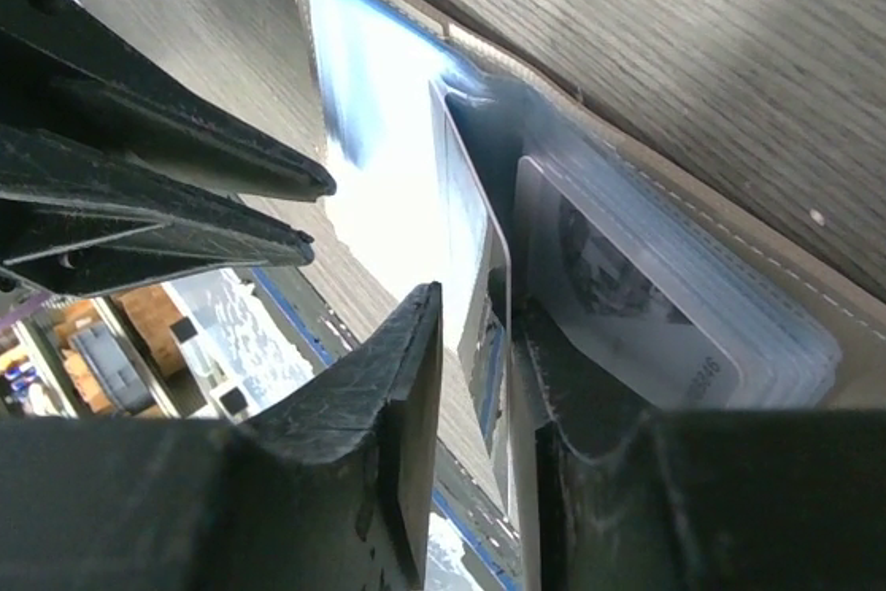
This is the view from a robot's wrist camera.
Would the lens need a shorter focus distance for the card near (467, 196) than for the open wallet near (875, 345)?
no
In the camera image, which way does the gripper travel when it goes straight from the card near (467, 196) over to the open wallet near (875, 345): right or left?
right
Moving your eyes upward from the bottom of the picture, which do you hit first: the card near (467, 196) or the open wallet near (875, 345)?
the open wallet
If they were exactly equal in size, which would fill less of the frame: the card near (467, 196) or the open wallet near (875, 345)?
the card
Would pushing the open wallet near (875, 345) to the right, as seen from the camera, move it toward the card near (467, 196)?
no
